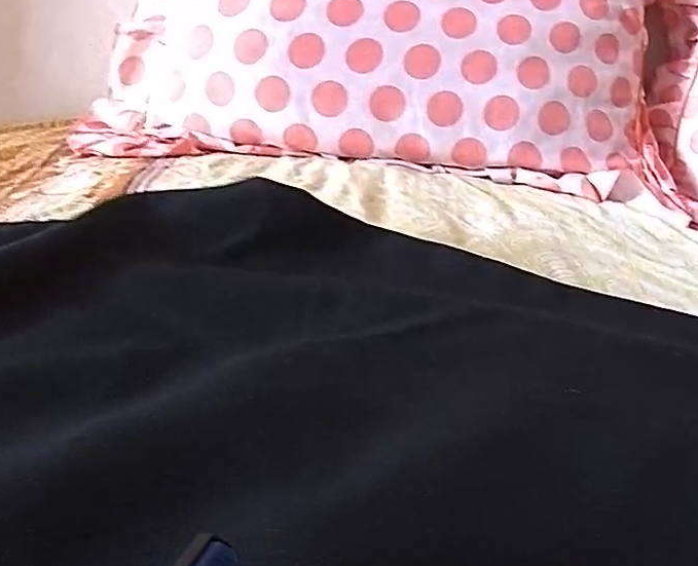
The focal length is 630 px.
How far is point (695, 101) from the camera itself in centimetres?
53.4

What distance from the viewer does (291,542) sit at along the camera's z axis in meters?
0.146

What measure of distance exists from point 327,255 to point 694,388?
16.8 centimetres

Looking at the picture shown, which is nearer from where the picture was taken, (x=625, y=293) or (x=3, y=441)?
(x=3, y=441)

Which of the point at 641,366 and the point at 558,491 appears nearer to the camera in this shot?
the point at 558,491

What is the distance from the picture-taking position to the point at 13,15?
597 mm

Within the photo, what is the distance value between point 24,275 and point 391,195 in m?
0.266

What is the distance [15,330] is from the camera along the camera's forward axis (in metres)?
0.216

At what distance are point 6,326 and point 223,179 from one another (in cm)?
24.7

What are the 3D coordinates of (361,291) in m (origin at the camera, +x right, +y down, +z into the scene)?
(0.005, 0.003, 0.266)

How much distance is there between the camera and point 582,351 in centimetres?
24.4

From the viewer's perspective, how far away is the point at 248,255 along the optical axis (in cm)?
27.5

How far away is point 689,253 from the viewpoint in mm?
422

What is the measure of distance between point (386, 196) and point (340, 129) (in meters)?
0.100

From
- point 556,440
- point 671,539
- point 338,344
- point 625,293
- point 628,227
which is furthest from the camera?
point 628,227

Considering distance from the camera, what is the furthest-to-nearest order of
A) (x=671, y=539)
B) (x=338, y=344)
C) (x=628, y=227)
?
(x=628, y=227)
(x=338, y=344)
(x=671, y=539)

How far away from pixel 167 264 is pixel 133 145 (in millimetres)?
282

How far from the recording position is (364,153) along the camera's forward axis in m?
0.505

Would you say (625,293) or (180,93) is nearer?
(625,293)

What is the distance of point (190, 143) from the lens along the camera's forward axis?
0.511m

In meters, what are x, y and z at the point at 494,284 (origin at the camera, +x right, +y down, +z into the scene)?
(0.065, 0.000, 0.279)

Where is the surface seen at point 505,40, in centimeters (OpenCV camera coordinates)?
(11.8, -20.2, 48.3)

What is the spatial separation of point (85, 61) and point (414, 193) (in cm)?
41.9
